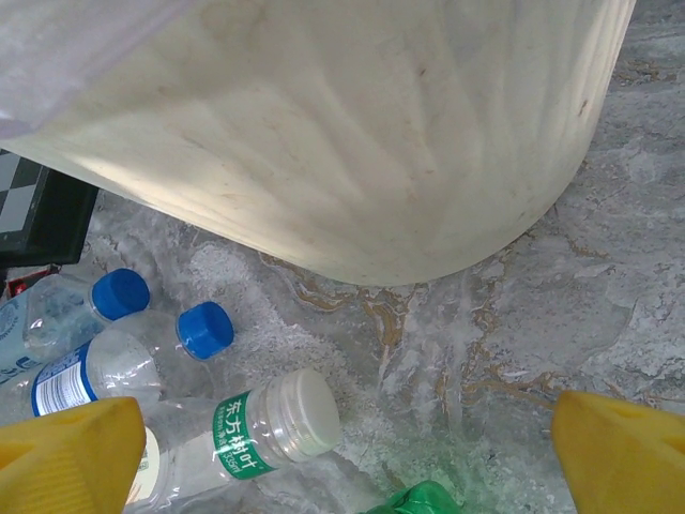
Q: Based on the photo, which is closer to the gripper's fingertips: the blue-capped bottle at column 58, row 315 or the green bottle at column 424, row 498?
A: The green bottle
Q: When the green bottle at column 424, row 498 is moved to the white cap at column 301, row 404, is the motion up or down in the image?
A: Up
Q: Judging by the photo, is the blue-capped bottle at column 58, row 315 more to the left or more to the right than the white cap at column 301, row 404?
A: Left
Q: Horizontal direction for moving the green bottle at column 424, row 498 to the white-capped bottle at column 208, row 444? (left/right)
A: Left
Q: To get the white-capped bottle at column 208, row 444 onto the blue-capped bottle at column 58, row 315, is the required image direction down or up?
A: Up
